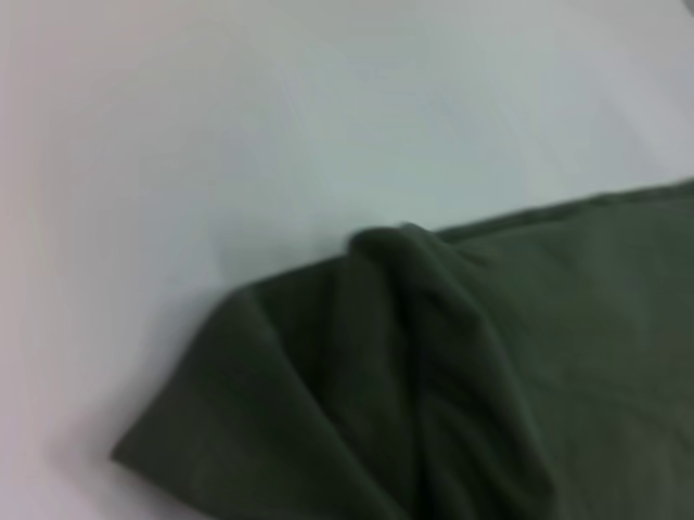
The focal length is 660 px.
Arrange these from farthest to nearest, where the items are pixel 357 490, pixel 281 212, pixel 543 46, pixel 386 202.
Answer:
1. pixel 543 46
2. pixel 386 202
3. pixel 281 212
4. pixel 357 490

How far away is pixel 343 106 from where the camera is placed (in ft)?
1.045

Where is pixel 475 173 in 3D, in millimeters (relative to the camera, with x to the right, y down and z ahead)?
(72, -49, 353)

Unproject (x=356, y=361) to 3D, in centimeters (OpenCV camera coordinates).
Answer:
(0.5, 3.1, 20.9)

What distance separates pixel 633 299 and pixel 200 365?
23.6 cm

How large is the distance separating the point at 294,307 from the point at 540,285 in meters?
0.120

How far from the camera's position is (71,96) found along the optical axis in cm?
23.2

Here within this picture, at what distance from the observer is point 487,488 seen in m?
0.202

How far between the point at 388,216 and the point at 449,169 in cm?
6.5

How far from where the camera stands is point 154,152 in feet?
0.786

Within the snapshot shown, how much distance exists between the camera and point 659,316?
1.135ft

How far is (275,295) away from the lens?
228mm

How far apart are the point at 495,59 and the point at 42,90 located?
0.306 m

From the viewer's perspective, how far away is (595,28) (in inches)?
23.56

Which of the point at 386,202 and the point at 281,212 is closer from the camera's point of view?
the point at 281,212

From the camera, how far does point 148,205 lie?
0.742 ft

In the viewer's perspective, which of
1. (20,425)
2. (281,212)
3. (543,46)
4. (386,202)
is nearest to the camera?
(20,425)

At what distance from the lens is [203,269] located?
225mm

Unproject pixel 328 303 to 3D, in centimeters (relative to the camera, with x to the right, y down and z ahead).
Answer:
(-0.4, 1.4, 23.8)

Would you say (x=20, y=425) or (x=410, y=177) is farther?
(x=410, y=177)

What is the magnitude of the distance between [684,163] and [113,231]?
0.487m

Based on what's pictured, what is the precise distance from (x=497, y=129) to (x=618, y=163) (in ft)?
0.410
